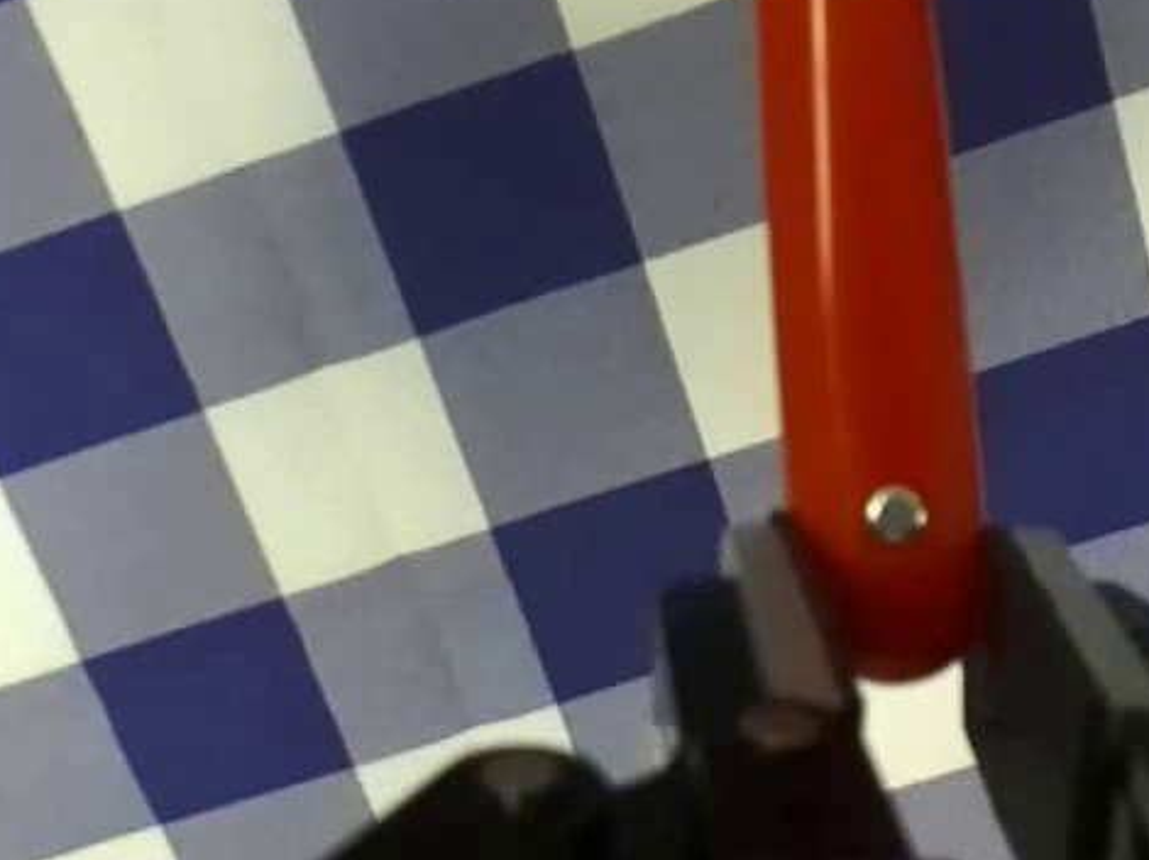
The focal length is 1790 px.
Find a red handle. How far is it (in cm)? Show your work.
Location: (854, 186)
Edges: (767, 192), (947, 179)
Apparent size = √((947 − 767)² + (192 − 179)²) = 180 px
Physical size ≈ 1.6 cm
Depth = focal length × physical size / apparent size = 1790 × 1.6 / 180 = 15.9 cm
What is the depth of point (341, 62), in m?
0.31
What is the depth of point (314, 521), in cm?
34.5
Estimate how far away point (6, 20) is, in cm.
31.3
